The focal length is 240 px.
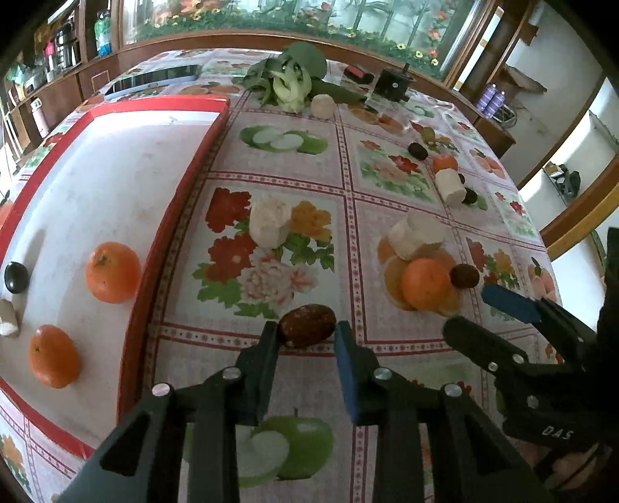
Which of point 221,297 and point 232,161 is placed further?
point 232,161

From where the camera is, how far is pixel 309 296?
0.14m

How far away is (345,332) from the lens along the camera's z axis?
10.5 cm

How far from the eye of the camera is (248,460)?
9.1cm

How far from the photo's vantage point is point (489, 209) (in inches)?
9.74

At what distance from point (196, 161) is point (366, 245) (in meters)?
0.13

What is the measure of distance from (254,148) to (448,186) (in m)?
0.20

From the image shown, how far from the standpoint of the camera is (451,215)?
0.706ft

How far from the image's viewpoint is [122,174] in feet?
0.48

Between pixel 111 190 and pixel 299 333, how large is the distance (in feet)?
0.60

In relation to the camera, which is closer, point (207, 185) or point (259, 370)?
point (259, 370)

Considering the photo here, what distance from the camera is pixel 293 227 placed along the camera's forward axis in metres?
0.16

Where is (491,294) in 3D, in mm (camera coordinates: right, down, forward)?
(150, 22, 149)

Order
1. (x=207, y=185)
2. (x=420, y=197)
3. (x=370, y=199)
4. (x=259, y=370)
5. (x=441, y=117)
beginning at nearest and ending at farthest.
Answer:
(x=259, y=370) < (x=207, y=185) < (x=370, y=199) < (x=420, y=197) < (x=441, y=117)

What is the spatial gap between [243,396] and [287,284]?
0.08 m

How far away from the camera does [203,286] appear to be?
12.8 cm

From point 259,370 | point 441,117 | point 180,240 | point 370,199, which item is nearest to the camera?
point 259,370

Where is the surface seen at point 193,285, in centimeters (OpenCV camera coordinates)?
(-6.5, 1.1, 12.7)

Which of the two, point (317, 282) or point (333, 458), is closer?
point (333, 458)

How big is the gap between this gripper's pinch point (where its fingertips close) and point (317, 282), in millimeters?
30

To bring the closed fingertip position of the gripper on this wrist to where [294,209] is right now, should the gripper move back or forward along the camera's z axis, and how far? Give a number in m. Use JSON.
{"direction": "forward", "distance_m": 0.037}

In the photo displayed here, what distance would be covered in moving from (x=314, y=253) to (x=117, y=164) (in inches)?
7.71

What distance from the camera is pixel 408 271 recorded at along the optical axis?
14.3 centimetres

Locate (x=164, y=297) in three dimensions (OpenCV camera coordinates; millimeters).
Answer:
(-82, 18, 119)

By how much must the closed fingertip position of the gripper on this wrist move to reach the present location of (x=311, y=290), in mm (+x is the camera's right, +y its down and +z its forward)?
(3, -21, 12)

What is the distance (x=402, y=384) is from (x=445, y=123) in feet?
1.64

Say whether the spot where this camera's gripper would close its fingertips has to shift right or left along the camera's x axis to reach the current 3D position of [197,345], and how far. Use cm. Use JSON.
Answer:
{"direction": "left", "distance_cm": 5.8}
